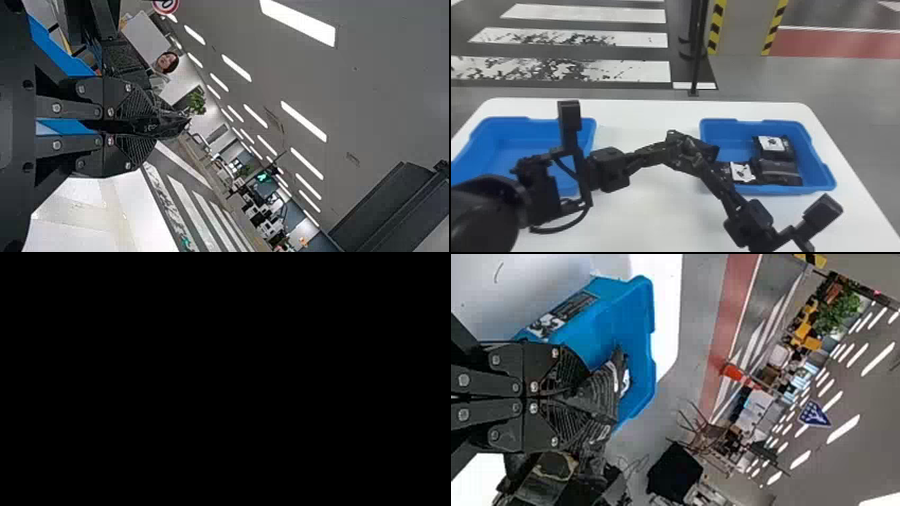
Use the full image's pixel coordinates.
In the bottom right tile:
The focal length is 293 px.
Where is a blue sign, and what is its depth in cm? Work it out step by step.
Pixel: (815, 415)
Endpoints: (801, 413), (825, 413)
Size in the image = 825 - 801 = 24 px
True size ≈ 35.6 cm
Depth = focal length · true size / size in the image = 293 · 35.6 / 24 = 434.6 cm
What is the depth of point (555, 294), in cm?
36.5
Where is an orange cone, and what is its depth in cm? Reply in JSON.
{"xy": [730, 372], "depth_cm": 500.6}
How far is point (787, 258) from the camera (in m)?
4.53
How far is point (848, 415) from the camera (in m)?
6.08
